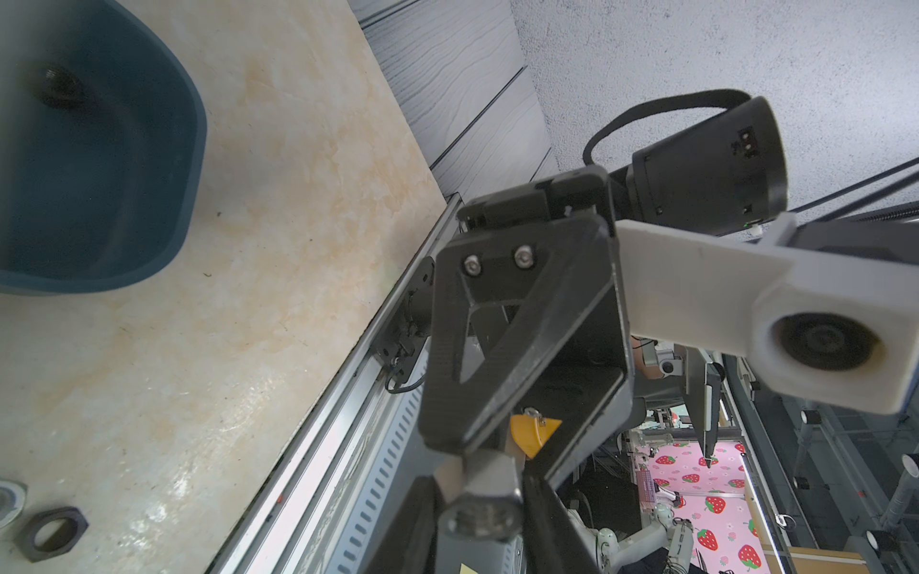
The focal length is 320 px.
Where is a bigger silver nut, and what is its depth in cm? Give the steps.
Position in the image: (480, 479)
Edge pixels: (444, 499), (521, 492)
Apparent size = sqrt((521 - 444)^2 + (499 - 492)^2) = 77 px
Real size: about 1.9 cm
Depth = focal length * real size / apparent size = 320 * 1.9 / 77 = 7.9 cm
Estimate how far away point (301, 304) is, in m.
0.32
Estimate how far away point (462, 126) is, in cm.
63.7
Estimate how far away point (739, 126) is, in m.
0.14
